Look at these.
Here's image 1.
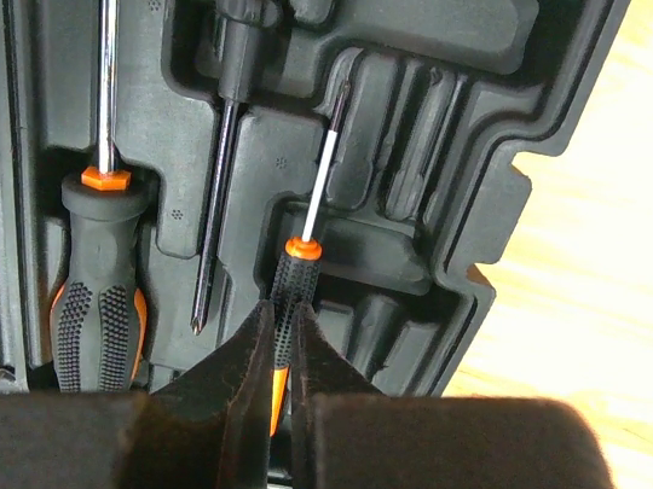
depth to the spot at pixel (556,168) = 6 inches.
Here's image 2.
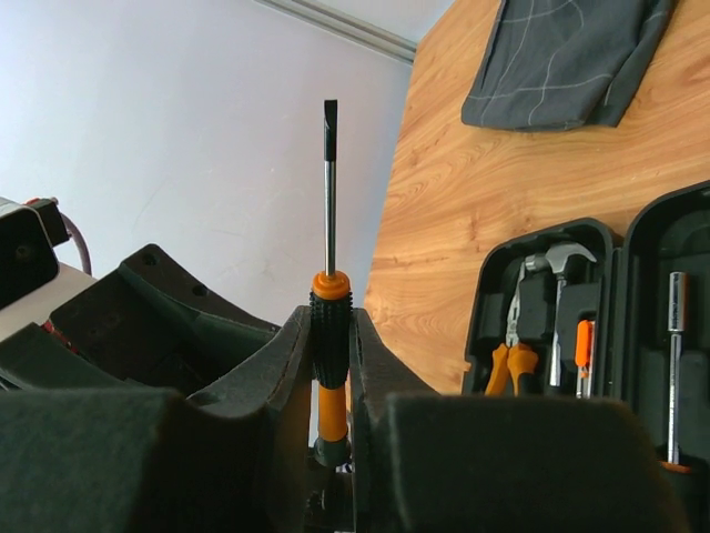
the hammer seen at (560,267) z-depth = 13 inches.
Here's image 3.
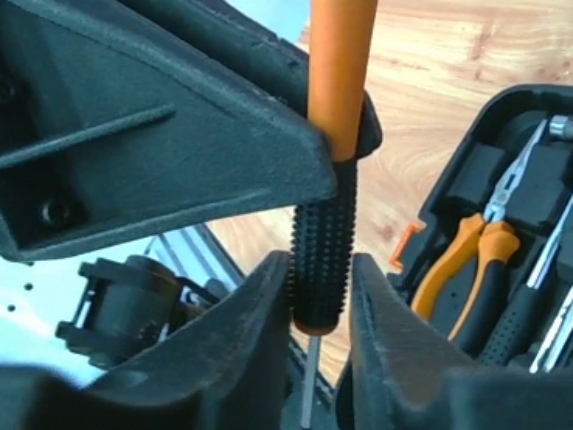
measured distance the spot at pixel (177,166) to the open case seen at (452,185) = 11 inches.
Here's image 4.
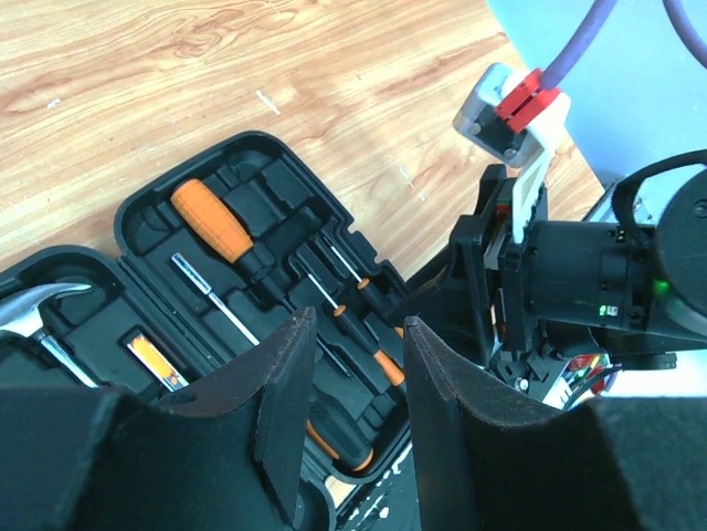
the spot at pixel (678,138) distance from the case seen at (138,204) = 25 inches.
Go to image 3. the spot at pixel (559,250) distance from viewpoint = 12 inches.
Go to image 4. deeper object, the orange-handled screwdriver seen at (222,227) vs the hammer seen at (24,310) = The orange-handled screwdriver.
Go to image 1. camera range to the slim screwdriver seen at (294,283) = 6 inches.
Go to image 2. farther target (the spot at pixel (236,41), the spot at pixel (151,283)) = The spot at pixel (236,41).
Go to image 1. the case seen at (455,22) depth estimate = 5 inches.
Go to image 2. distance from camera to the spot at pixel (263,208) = 31 inches.
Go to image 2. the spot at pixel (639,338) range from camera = 10 inches.
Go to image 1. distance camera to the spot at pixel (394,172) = 5 inches.
